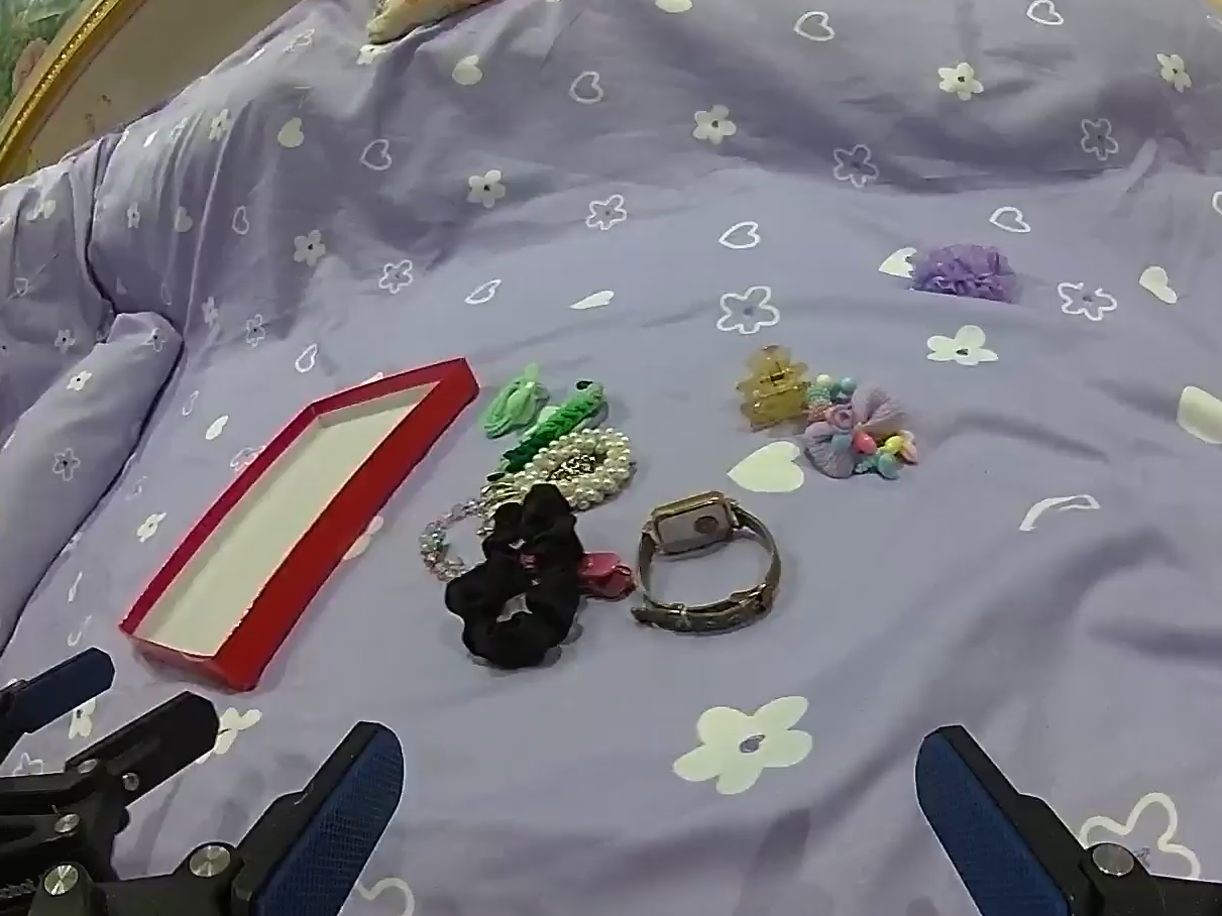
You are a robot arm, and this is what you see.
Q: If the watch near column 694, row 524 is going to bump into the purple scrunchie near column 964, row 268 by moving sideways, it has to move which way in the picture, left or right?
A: Right
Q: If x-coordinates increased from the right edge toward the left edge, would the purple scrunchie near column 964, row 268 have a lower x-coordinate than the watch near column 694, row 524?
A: Yes
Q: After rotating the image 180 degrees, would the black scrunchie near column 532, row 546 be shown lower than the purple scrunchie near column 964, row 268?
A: No
